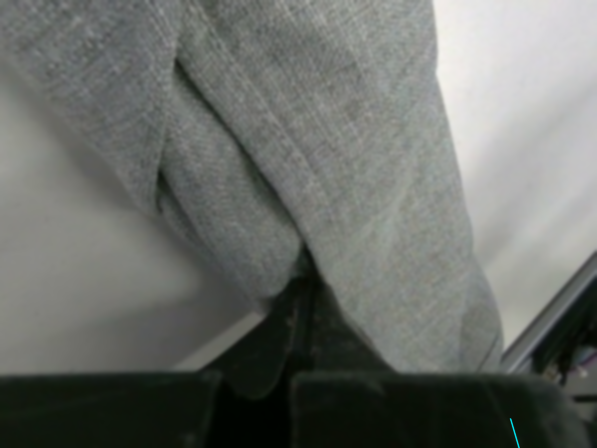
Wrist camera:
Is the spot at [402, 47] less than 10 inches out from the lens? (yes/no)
yes
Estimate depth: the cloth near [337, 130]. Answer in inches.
4.1
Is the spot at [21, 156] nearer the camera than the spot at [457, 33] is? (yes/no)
yes
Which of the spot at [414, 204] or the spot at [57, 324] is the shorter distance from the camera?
spot at [57, 324]
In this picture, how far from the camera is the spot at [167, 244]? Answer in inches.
4.8
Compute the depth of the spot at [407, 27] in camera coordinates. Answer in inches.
4.2
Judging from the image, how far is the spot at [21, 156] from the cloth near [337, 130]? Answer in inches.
2.6
